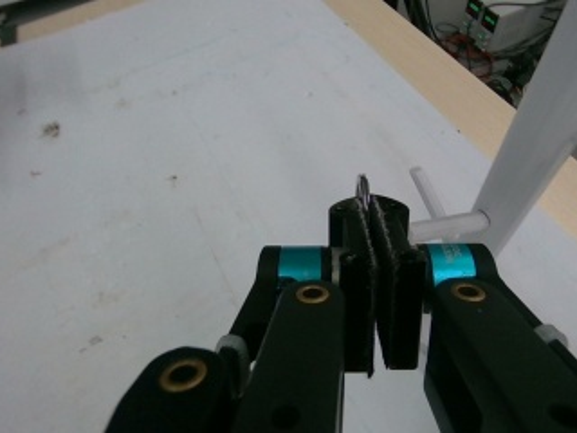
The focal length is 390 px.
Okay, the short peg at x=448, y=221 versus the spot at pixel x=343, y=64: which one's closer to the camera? The short peg at x=448, y=221
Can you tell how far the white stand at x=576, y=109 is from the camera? 9.6 cm
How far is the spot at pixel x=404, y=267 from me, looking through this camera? 7.9 cm
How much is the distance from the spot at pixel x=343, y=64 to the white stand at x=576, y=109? 34.8 cm
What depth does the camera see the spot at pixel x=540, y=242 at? 27.9 cm
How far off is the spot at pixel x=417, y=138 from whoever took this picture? 35.0 cm
